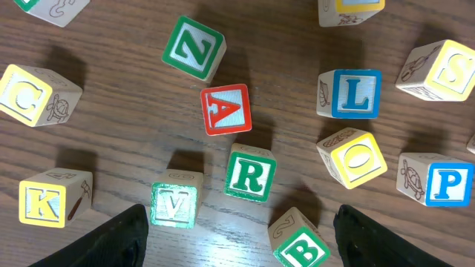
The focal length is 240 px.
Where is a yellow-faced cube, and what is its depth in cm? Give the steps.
Position in the image: (40, 96)
Edge pixels: (22, 121), (50, 70)
Span in pixels = sqrt((50 - 22)**2 + (121 - 70)**2) = 58 px
Physical span ~ 3.8 cm
Depth = focal length * physical span / span in pixels = 240 * 3.8 / 58 = 15.7 cm
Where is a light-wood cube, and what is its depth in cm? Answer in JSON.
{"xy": [300, 249], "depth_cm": 16.3}
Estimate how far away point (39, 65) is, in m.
0.174
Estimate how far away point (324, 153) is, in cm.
16.9
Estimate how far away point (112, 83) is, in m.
0.176
